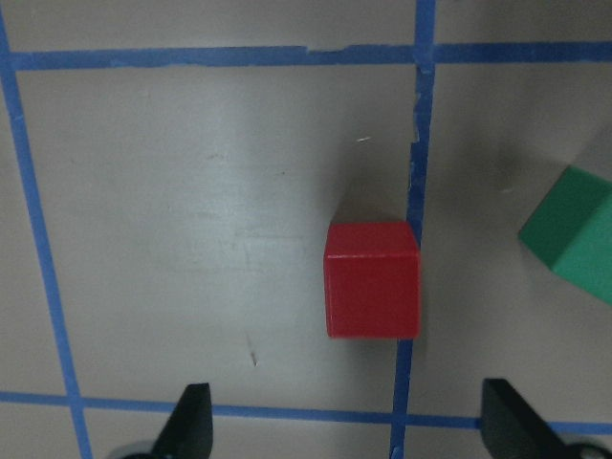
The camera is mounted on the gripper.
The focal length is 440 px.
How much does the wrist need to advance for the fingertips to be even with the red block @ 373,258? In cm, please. 6.4
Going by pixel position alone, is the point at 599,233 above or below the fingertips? above
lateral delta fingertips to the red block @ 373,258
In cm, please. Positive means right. +1.9
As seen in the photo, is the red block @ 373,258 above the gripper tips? yes
